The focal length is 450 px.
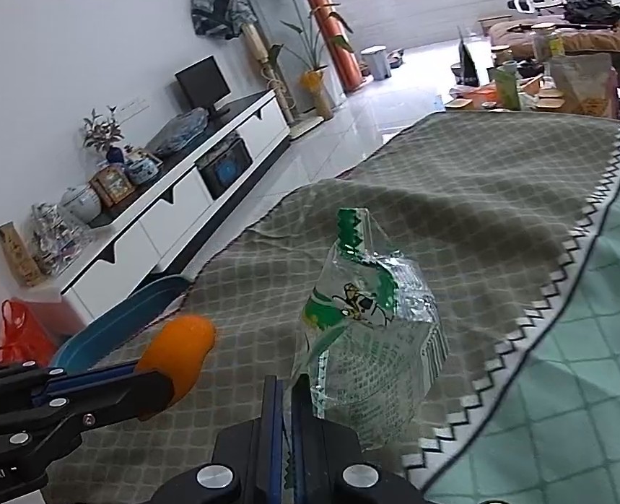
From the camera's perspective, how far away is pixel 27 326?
144.6cm

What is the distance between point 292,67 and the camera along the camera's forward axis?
3.160 m

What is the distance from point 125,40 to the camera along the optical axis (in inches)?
85.50

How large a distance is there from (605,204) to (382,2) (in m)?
4.771

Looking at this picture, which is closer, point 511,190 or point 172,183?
point 511,190

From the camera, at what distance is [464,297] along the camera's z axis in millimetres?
217

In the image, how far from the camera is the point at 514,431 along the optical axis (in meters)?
0.149

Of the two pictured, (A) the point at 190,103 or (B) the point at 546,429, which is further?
(A) the point at 190,103

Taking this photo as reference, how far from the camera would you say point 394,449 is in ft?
0.512

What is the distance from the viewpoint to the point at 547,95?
0.911 m

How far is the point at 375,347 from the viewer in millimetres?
108

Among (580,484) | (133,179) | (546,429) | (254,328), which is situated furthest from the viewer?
(133,179)

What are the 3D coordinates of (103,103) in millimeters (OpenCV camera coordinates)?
(-1053, -783, 2032)

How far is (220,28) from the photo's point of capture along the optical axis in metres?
2.808

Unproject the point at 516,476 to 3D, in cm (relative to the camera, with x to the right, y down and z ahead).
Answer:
(7.7, 8.0, 13.4)

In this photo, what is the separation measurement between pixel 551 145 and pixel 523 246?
0.126 m

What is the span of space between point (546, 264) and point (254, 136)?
252.8cm

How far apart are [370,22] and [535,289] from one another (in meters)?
4.836

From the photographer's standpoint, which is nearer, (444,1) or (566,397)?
(566,397)

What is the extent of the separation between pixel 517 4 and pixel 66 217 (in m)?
3.767

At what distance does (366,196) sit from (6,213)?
1.793 metres

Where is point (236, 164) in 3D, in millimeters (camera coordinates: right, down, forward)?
(-403, -483, 2405)

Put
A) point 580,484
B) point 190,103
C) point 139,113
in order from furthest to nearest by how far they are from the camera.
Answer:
point 190,103
point 139,113
point 580,484
